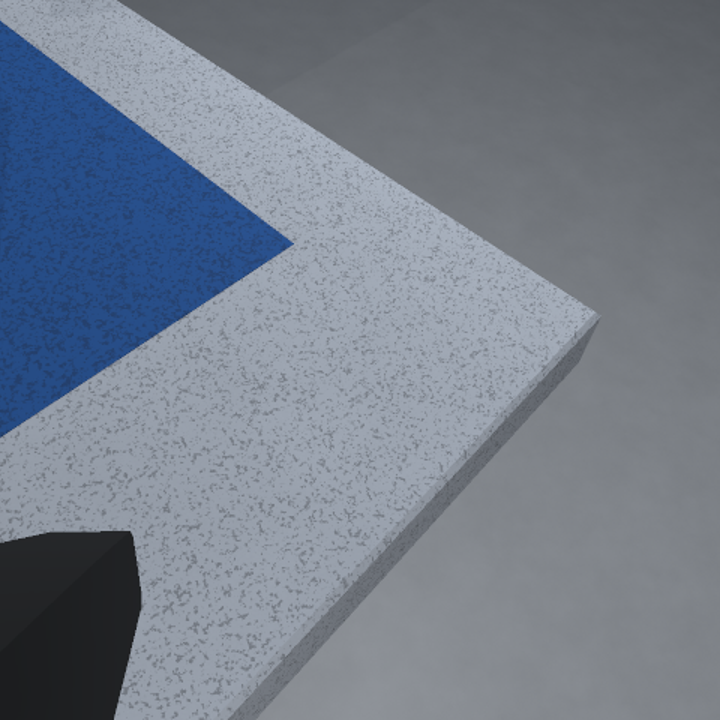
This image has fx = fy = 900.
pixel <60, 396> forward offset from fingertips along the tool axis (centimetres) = 14.8
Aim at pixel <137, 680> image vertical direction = down
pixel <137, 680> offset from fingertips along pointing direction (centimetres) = 8.3
